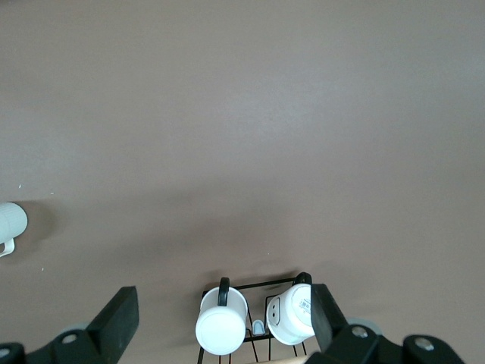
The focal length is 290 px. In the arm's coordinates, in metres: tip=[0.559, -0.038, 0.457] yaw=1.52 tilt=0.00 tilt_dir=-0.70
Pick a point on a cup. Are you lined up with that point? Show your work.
Cup: at (221, 321)
Going straight down, the gripper lands at: (237, 185)
Gap right in the picture ~ -0.028 m
Gap up in the picture ~ -0.216 m
Picture right, in the arm's axes = (cos(yaw), sin(yaw)) = (cos(1.52), sin(1.52)) = (0.051, 0.999)
Picture up, in the arm's axes = (-sin(yaw), cos(yaw)) = (-0.999, 0.051)
Move = gap right * picture right + gap up * picture up = -0.028 * (0.051, 0.999) + (-0.216) * (-0.999, 0.051) = (0.214, -0.039) m
Target = tip + move = (0.559, -0.038) + (0.214, -0.039) = (0.773, -0.077) m
Length of the move = sqrt(0.214**2 + (-0.039)**2) = 0.218 m
Lined up (within 0.02 m)? 0.218 >= 0.02, so no
